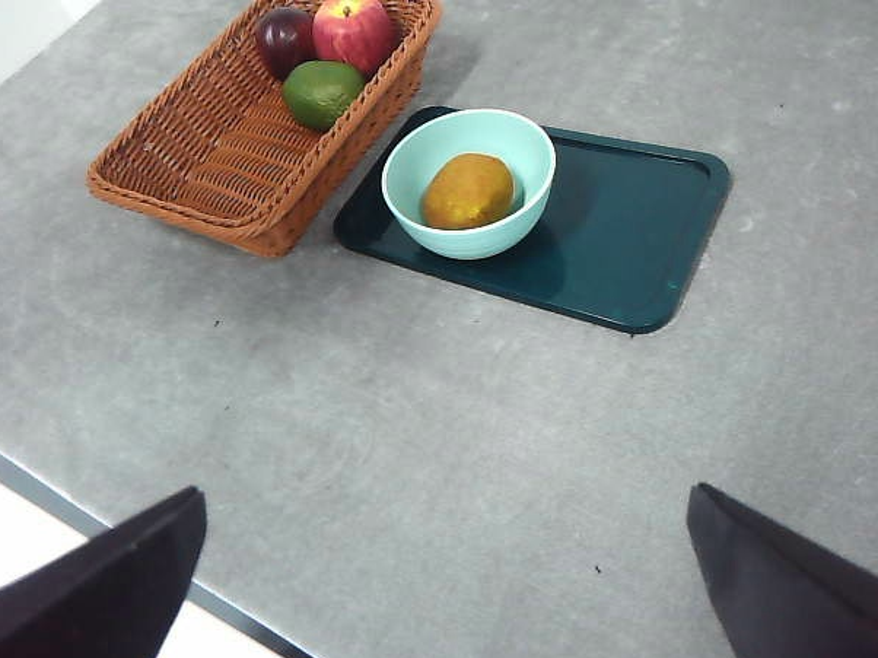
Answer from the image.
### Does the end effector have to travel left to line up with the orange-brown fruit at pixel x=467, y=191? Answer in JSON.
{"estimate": false}

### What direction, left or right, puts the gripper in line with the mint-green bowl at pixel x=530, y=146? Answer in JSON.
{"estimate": "right"}

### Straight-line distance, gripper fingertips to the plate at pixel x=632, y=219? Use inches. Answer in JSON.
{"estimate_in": 15.5}

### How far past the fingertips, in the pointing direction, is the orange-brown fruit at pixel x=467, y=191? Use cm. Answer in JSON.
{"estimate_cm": 35.9}

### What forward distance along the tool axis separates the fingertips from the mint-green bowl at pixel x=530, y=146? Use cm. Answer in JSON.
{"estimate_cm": 38.1}

